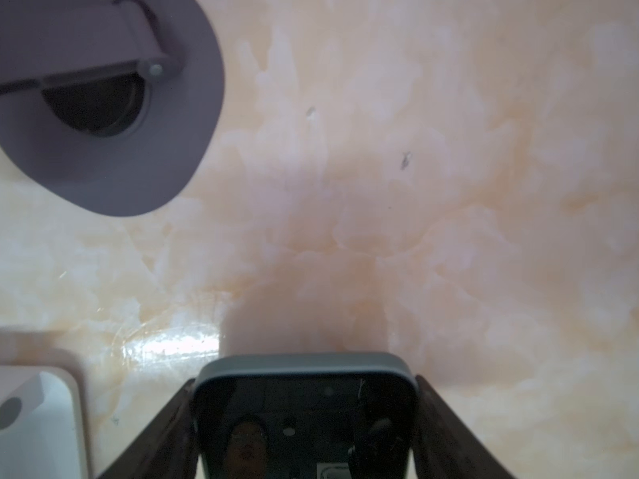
Q1. What's the range from the camera to the point at 369,111?
A1. Close to 0.100 meters.

Q2. At what distance from the camera does the point at 25,129 appear?
A2. 0.090 meters or so.

Q3. Distance of the point at 444,278 relative to the point at 144,320?
A3. That's roughly 0.122 meters.

Q4. How far into the scene is the point at 144,320, counting from the camera?
A4. It's about 0.104 meters away.

Q5. If you measured straight from the point at 25,129 to the point at 369,111 with a ruler, what would you get?
A5. About 0.125 meters.

Q6. Say the depth of the point at 444,278.
A6. Its depth is about 0.112 meters.

Q7. What's the distance from my viewpoint to the point at 616,291?
A7. That's 0.118 meters.

Q8. Using depth, how far is the point at 238,311 from the point at 484,419?
A8. 0.116 meters

